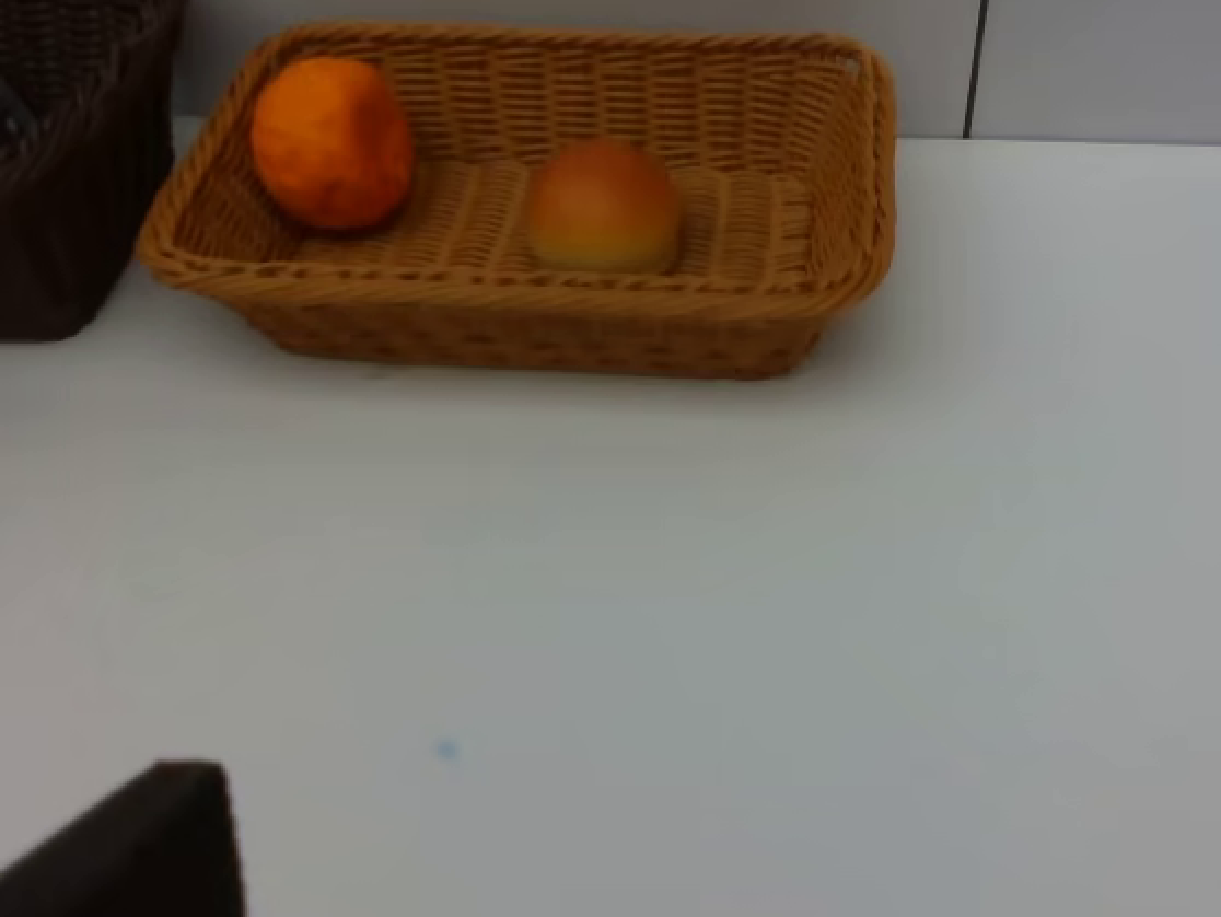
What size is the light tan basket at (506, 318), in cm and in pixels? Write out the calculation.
True span ≈ 29.4 cm
Edges: (162, 189), (893, 210)
Span in the image = √((893 - 162)² + (210 - 189)²) = 731 px
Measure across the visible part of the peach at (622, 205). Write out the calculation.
True span ≈ 6.8 cm
Edges: (527, 198), (686, 211)
Span in the image = √((686 - 527)² + (211 - 198)²) = 160 px
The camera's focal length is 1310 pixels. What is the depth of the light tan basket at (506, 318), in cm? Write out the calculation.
Distance = focal length × true span / span in the image = 1310 × 29.4 / 731 = 52.7 cm
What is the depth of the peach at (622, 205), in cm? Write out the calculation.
Distance = focal length × true span / span in the image = 1310 × 6.8 / 160 = 55.7 cm
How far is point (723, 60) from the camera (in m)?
0.599
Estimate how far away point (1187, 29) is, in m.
0.604
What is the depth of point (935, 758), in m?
0.420
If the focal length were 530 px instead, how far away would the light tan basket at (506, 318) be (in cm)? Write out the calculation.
Distance = focal length × true span / span in the image = 530 × 29.4 / 731 = 21.3 cm
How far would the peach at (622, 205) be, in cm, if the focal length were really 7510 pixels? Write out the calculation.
Distance = focal length × true span / span in the image = 7510 × 6.8 / 160 = 319.2 cm
